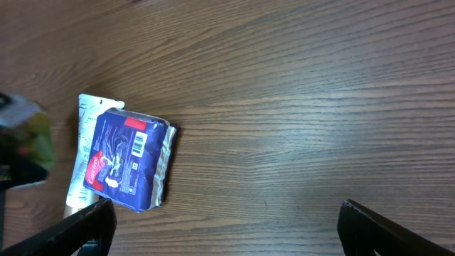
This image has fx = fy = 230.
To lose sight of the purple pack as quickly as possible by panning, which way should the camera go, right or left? right
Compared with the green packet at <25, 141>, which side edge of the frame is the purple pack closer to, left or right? right
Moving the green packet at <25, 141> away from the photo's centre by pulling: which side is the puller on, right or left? left
